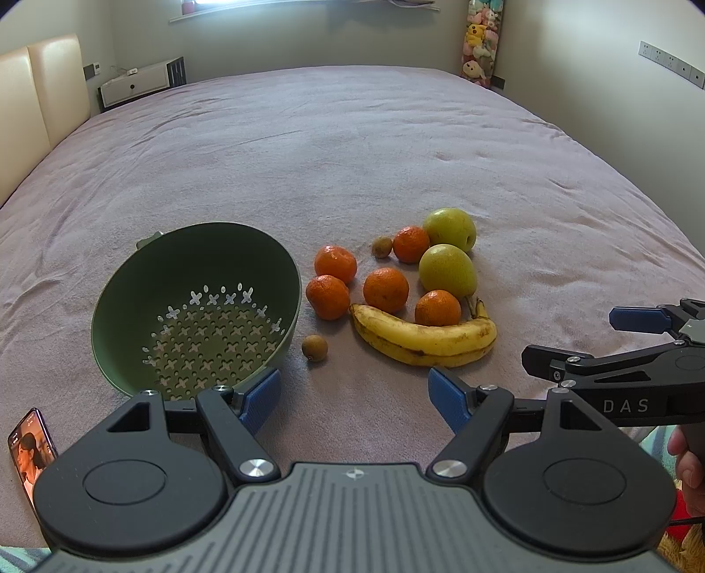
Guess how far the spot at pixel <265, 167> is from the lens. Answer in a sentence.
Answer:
It's roughly 56 cm from the lens.
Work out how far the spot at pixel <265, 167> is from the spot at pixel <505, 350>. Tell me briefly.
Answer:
Around 50 cm.
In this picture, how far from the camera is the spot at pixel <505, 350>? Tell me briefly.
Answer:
Depth: 32 cm.
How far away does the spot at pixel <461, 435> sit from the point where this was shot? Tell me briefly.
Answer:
Roughly 7 cm from the viewpoint.
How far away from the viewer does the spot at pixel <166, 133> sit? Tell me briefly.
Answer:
Looks like 75 cm.
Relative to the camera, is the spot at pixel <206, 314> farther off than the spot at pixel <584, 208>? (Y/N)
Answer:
N.
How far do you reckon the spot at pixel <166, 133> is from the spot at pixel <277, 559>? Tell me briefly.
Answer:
~101 cm
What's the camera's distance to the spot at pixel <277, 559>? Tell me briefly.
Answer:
4 cm or so.
